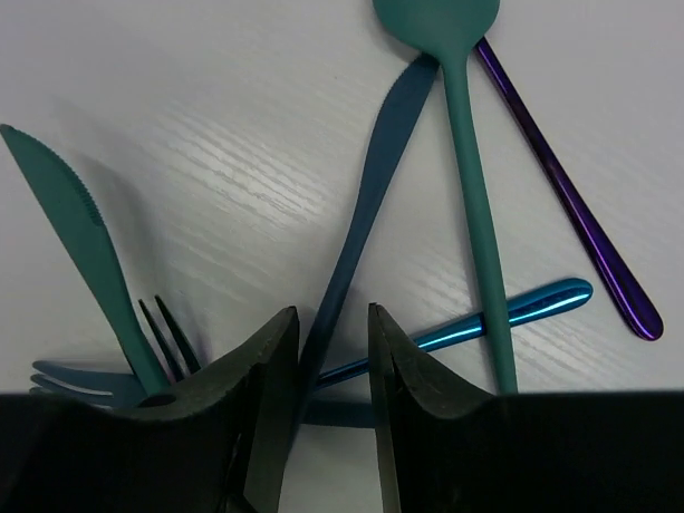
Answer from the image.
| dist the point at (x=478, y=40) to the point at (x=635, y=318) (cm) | 11.4 |
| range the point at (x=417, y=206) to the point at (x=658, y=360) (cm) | 10.9 |
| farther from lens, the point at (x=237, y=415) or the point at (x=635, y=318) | point at (x=635, y=318) |
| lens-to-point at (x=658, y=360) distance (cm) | 16.3 |
